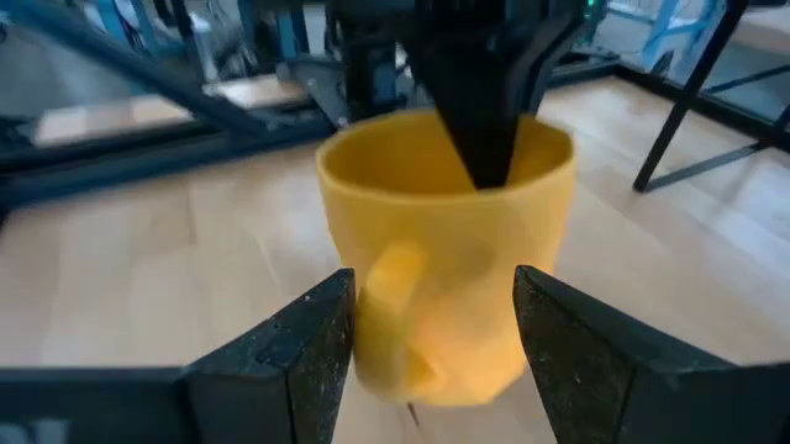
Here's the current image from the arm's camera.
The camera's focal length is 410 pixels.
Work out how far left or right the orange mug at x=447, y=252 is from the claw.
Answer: 0.4 centimetres right
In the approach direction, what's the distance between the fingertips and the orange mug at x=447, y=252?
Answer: 1.1 centimetres
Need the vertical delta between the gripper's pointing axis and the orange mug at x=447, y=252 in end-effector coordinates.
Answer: 0.6 centimetres up
